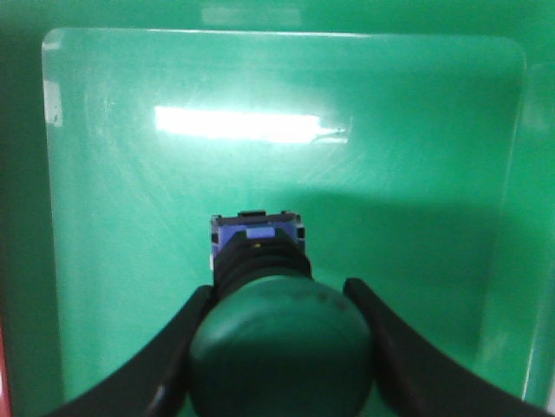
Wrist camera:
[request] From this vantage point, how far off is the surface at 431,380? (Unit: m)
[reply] Around 0.069 m
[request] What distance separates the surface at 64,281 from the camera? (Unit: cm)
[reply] Around 22.3 cm
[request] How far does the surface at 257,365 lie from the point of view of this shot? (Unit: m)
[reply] Around 0.079 m
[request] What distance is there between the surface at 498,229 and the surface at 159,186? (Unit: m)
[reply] Around 0.152 m
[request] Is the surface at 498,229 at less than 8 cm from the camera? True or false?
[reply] False
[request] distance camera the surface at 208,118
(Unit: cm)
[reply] Around 19.5 cm
